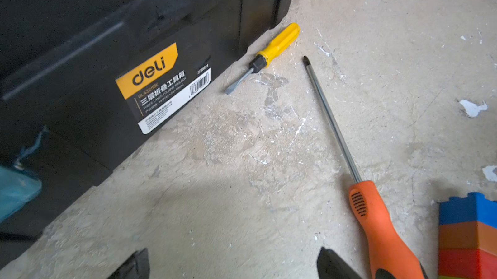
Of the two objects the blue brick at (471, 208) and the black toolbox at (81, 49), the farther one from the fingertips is the blue brick.
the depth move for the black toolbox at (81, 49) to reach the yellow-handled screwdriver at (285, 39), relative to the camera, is farther
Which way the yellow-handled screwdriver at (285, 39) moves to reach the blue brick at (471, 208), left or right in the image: right.
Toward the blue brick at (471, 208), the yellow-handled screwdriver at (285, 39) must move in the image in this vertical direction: down.
